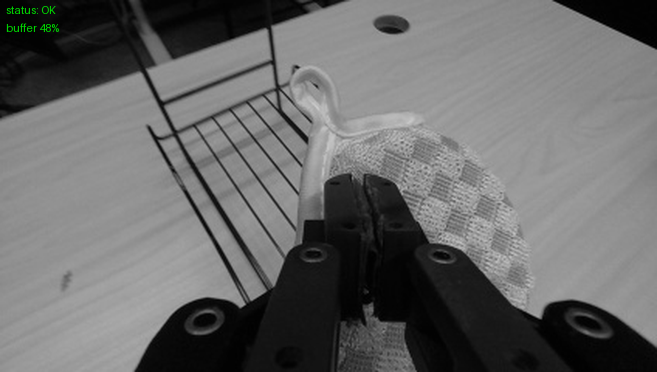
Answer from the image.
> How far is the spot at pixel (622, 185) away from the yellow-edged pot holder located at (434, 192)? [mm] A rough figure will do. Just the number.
282
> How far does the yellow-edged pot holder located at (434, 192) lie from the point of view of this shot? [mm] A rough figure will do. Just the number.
140
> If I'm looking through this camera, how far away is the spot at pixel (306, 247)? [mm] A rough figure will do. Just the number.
76
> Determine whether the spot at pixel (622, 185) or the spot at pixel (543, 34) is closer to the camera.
spot at pixel (622, 185)
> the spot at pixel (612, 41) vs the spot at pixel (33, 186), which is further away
spot at pixel (612, 41)
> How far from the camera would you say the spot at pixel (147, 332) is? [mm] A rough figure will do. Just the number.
231
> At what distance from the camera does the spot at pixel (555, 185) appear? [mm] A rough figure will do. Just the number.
306
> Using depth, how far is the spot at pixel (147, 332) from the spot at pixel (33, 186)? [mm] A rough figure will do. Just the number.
185
